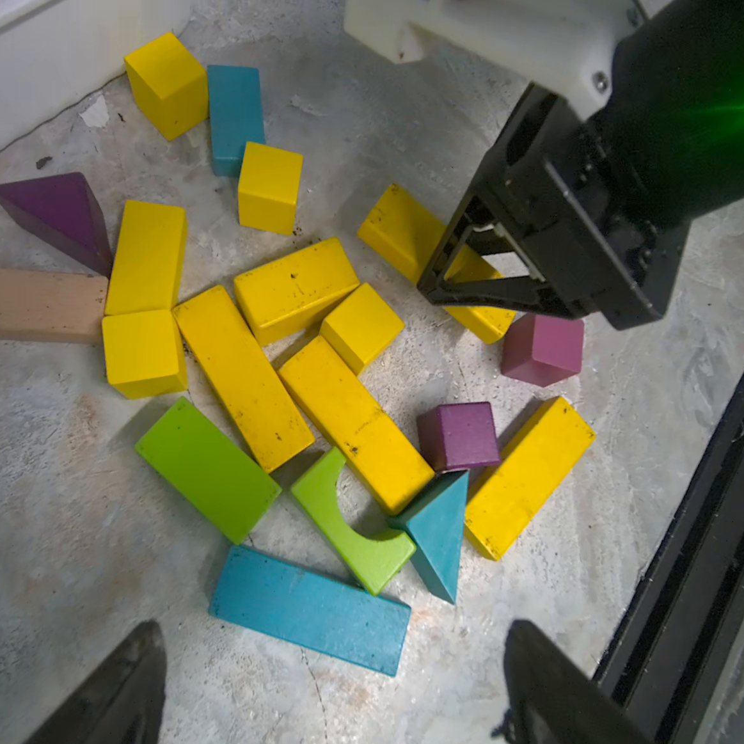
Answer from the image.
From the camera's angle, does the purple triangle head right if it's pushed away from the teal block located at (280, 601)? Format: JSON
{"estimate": "no"}
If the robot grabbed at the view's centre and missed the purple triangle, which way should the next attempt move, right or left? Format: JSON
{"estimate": "left"}
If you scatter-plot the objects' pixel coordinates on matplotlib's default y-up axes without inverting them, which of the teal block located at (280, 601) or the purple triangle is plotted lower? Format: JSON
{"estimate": "the purple triangle"}
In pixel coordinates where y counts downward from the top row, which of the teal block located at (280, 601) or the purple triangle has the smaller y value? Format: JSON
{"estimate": "the purple triangle"}
